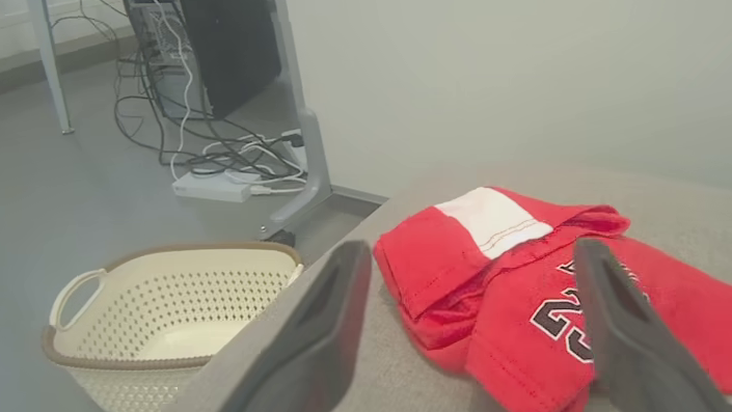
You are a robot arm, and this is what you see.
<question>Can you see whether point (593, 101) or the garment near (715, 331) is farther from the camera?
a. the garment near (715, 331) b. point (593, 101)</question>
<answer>b.</answer>
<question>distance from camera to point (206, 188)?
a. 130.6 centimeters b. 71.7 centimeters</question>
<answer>a.</answer>
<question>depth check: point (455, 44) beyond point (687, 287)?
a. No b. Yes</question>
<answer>b.</answer>
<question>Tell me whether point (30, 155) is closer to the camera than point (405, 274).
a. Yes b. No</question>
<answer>b.</answer>
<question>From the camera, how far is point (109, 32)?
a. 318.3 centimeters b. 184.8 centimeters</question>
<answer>b.</answer>
